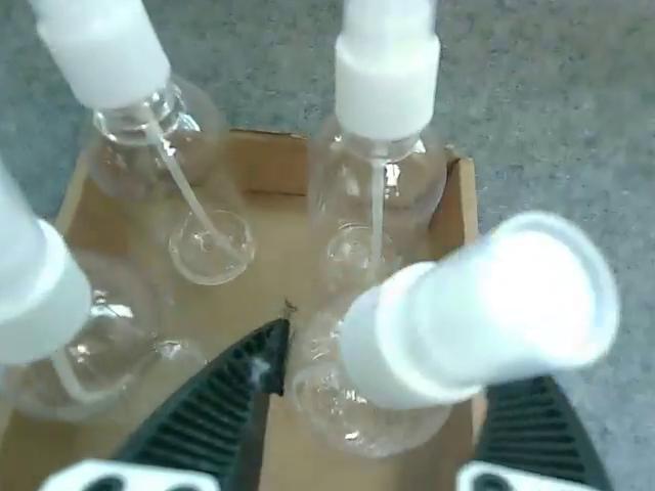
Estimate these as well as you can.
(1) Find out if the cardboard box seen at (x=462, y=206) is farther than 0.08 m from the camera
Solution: yes
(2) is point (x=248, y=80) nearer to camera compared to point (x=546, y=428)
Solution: no
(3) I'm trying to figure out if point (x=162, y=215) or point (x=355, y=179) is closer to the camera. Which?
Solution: point (x=355, y=179)
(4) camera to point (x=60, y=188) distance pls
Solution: 0.218 m
